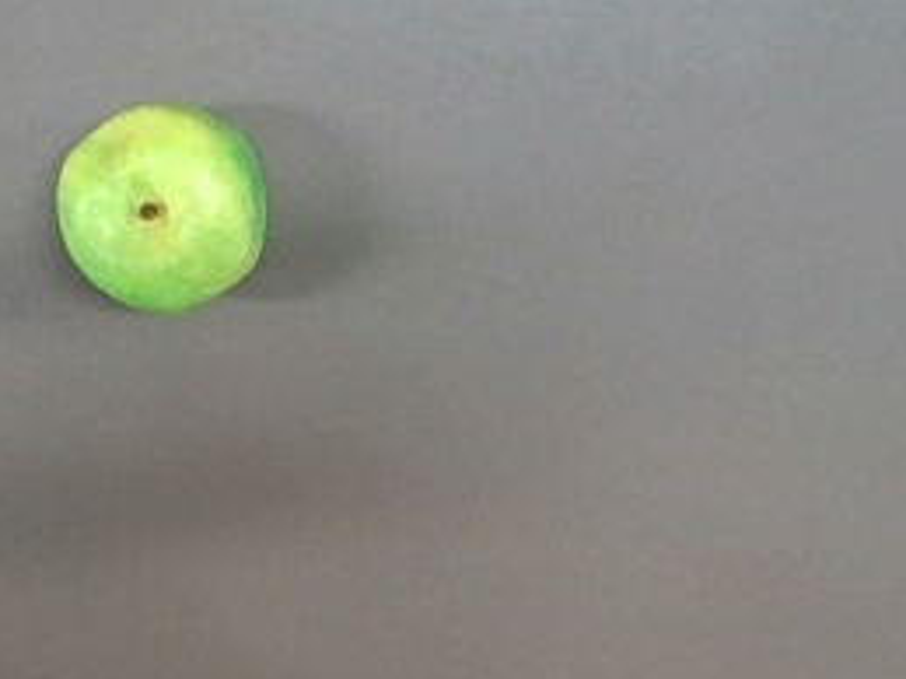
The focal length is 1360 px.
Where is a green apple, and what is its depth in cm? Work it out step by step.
Location: (162, 194)
Endpoints: (57, 210), (264, 210)
Apparent span = 264 − 57 = 207 px
Physical span ≈ 7.7 cm
Distance from the camera = focal length × physical span ÷ apparent span = 1360 × 7.7 ÷ 207 = 50.6 cm
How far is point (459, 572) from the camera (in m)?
0.599
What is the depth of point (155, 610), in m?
0.604
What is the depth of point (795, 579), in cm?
59.7
